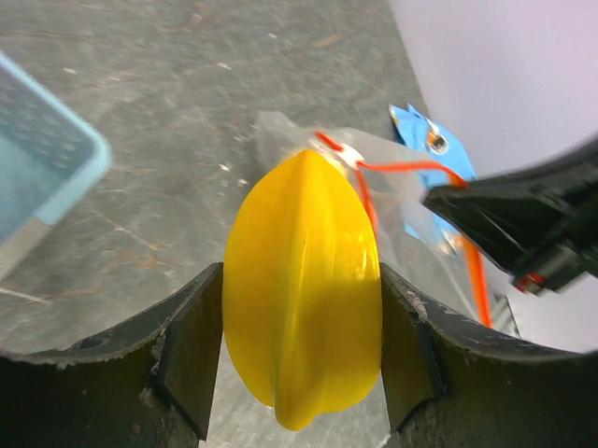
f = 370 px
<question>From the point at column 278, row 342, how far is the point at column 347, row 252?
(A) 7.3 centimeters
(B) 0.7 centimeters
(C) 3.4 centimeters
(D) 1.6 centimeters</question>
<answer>(C) 3.4 centimeters</answer>
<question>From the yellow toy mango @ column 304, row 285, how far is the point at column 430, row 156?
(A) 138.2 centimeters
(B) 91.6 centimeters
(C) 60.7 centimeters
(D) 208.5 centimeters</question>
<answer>(C) 60.7 centimeters</answer>
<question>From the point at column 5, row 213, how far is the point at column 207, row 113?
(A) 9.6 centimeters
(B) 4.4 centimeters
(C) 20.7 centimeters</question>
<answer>(C) 20.7 centimeters</answer>
